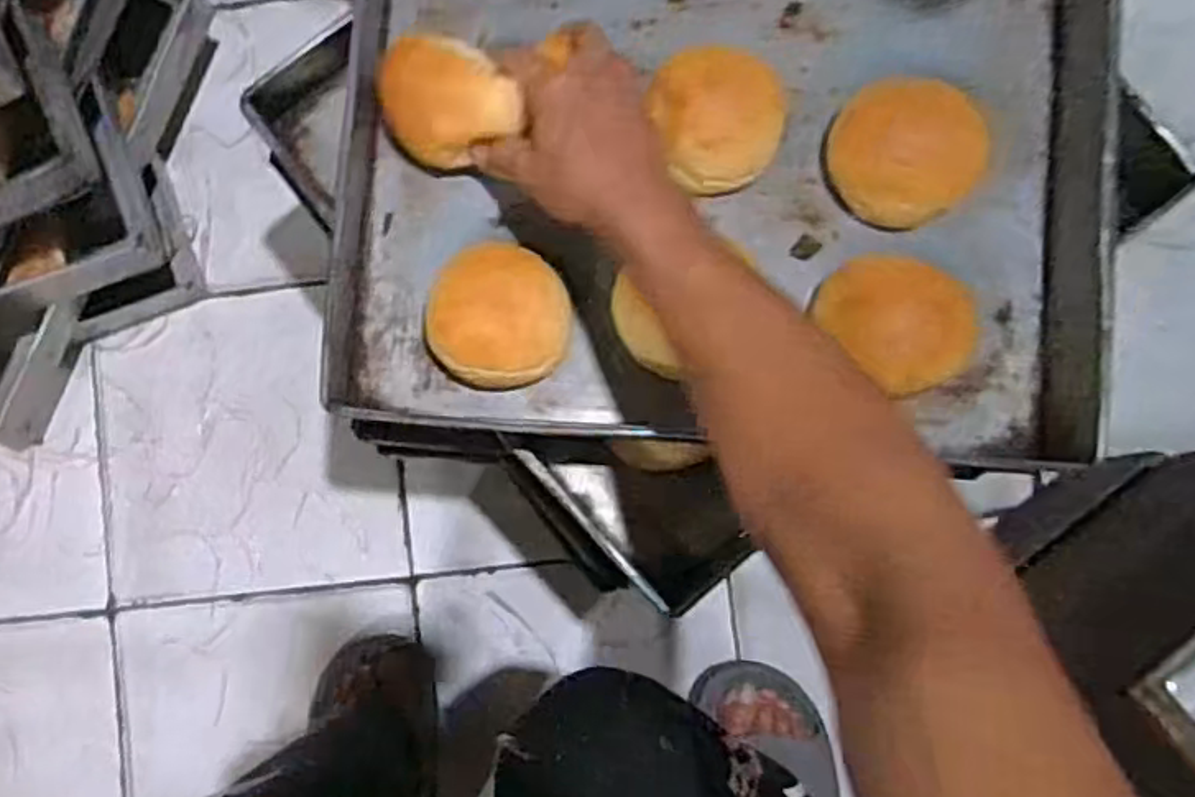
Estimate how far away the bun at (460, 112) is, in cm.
57.9
